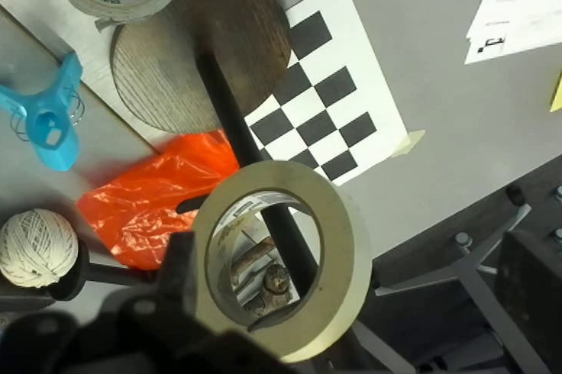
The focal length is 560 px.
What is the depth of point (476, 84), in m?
0.685
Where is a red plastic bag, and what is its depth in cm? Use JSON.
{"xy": [130, 214], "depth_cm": 62.0}
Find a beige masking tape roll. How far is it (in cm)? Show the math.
Position in the image: (269, 183)
Endpoints: (195, 220), (366, 294)
Apparent size = sqrt((366 - 195)^2 + (294 - 220)^2) = 186 px
Physical size: about 10.7 cm
Depth = focal length * physical size / apparent size = 560 * 10.7 / 186 = 32.2 cm
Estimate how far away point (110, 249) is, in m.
0.653
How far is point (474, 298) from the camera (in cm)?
226.8
